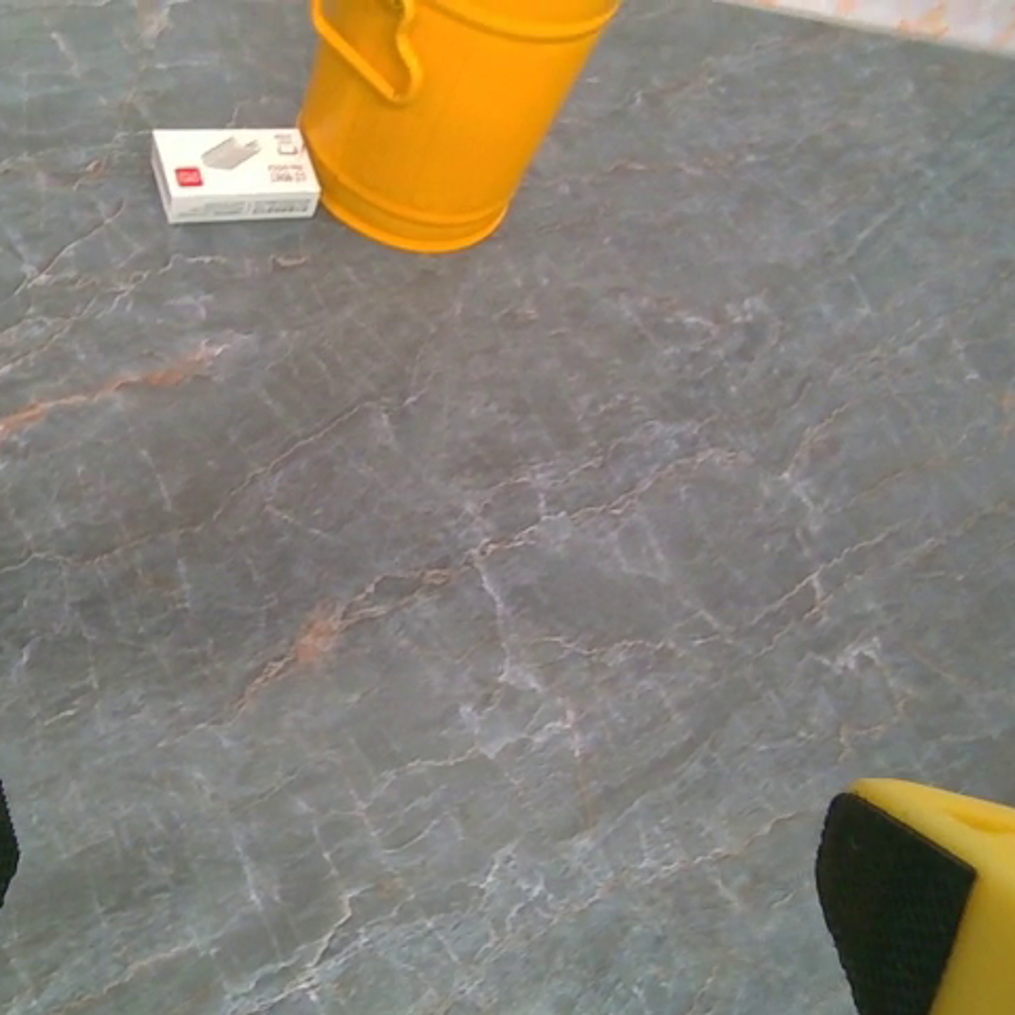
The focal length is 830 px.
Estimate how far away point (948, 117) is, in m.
0.493
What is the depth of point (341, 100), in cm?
28.1
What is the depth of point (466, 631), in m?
0.268
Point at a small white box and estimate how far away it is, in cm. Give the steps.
Position in the image: (216, 174)
Edge pixels: (155, 176), (316, 176)
Span in pixels = 316 - 155 = 161 px
Physical span ≈ 5.7 cm
Depth = focal length × physical span / span in pixels = 830 × 5.7 / 161 = 29.4 cm
